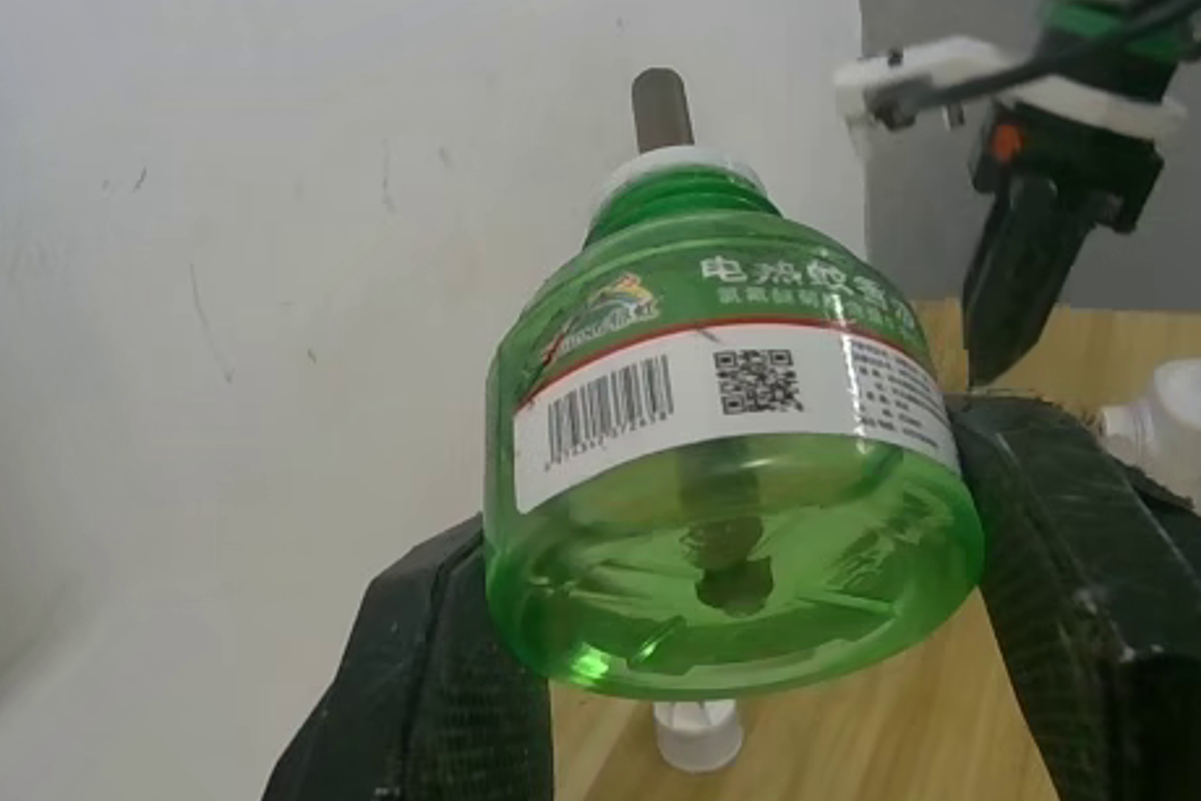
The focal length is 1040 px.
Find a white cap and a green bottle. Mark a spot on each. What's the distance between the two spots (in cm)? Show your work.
White cap: pixel (701, 734), depth ≈ 33.1 cm
Green bottle: pixel (732, 510), depth ≈ 7.8 cm
Offset in the image plane ≈ 9.2 cm
Depth offset = 33.1 - 7.8 = 25.3 cm
Straight-line distance = √(offset in the image plane² + depth offset²) = √(9.2² + 25.3²) = 26.9 cm
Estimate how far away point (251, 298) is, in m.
0.310
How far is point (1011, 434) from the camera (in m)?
0.086
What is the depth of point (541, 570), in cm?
8.2
